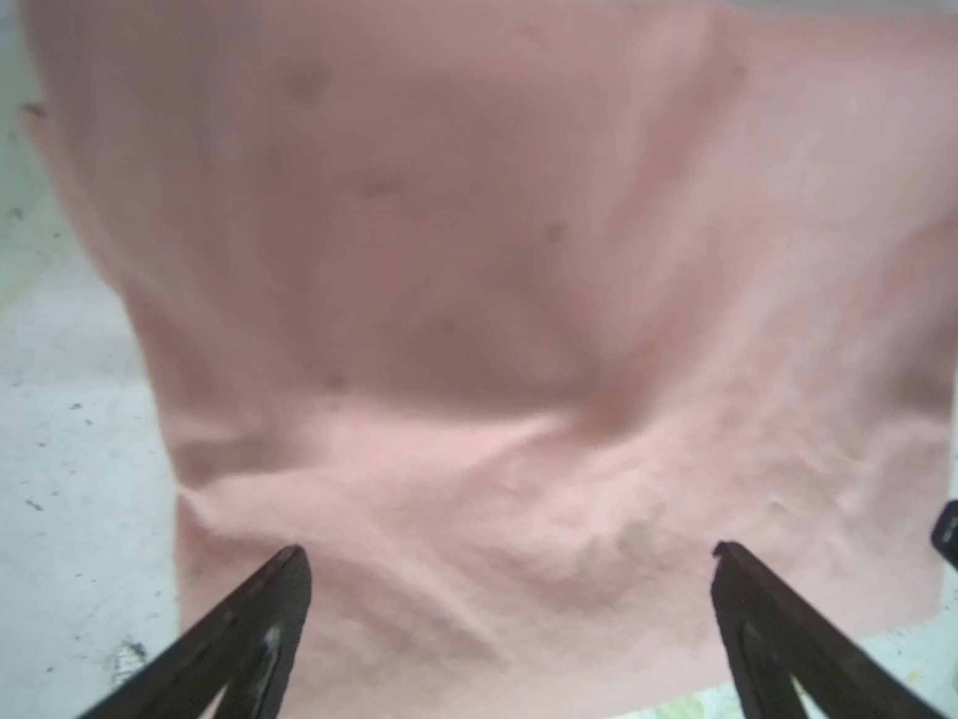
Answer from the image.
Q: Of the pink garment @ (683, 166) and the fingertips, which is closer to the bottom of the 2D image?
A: the fingertips
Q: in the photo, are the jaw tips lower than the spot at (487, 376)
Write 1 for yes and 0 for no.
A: 1
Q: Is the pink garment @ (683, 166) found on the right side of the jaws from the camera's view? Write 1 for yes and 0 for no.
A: 1
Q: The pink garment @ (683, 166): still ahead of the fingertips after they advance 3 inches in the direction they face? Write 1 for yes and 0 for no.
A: 0
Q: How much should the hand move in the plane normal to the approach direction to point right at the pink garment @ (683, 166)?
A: right: 1.8 inches, then up: 3.0 inches
